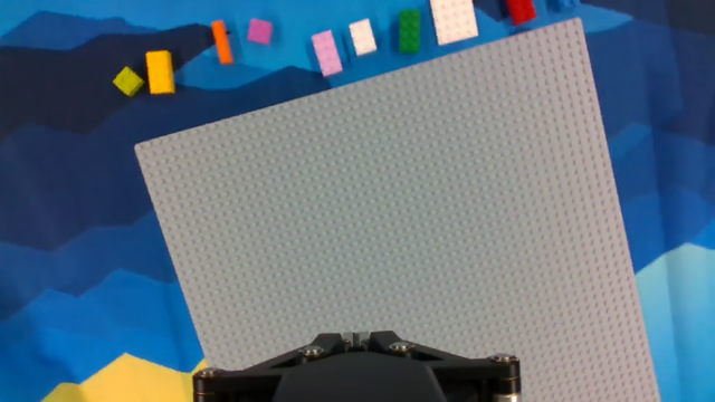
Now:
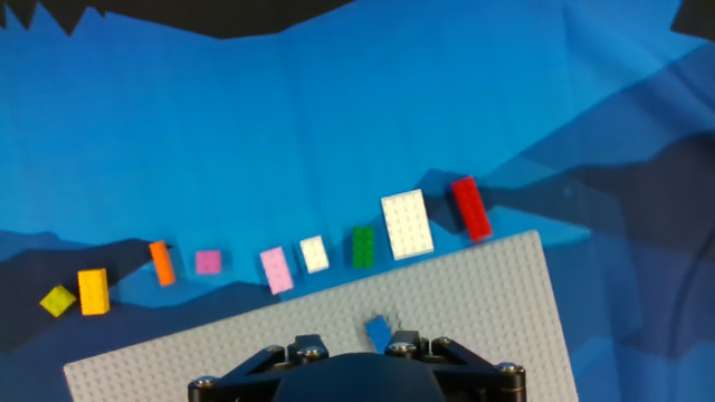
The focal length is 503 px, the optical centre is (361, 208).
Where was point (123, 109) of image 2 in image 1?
out of view
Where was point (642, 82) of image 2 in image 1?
out of view
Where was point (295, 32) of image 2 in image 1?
out of view
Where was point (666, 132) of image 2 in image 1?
out of view
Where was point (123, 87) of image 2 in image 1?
out of view
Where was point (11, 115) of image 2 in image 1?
out of view
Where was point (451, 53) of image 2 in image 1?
out of view
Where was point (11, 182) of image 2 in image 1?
out of view
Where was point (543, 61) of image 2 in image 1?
out of view
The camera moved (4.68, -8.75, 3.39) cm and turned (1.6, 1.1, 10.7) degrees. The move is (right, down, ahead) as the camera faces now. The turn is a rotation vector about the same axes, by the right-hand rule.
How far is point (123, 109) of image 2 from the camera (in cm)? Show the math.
Match in image 1: out of view, so can't triangulate
Estimated depth ≈ 38.1 cm
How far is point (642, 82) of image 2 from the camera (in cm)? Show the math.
Match in image 1: out of view, so can't triangulate
Estimated depth ≈ 40.7 cm
